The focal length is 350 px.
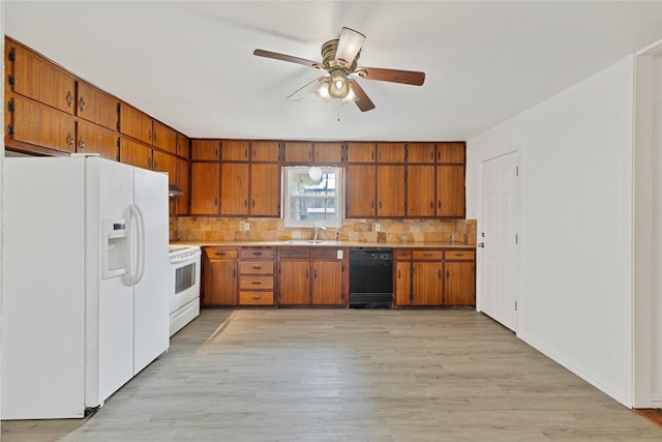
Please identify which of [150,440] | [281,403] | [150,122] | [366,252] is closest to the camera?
[150,440]

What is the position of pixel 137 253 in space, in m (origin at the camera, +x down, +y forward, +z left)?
(0.24, 2.61, 1.45)

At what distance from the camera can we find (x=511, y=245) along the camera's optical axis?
386cm

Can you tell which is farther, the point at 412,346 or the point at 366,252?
the point at 366,252

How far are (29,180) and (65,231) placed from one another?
1.28 feet

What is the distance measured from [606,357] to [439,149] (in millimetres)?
3271

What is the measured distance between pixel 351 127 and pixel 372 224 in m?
1.64

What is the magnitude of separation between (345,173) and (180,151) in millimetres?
2301

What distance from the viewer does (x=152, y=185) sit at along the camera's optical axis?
2.94m

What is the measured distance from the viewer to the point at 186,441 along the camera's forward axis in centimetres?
206

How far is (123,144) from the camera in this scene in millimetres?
3525

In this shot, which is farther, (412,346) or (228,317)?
(228,317)

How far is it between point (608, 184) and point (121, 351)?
12.4 ft

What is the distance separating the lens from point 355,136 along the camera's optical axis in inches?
188

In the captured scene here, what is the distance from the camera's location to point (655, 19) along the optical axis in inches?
79.4

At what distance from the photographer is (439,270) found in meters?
4.76

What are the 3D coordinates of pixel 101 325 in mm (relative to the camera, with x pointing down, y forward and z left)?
(688, 2307, 1510)

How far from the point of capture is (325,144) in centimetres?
510

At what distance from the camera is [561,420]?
2275 mm

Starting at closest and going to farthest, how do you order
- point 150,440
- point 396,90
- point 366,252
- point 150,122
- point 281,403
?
1. point 150,440
2. point 281,403
3. point 396,90
4. point 150,122
5. point 366,252

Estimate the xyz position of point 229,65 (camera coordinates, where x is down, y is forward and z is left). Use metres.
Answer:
(-1.16, 2.61, 0.76)

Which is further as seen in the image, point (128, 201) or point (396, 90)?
point (396, 90)

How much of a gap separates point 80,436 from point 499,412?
2.65 metres
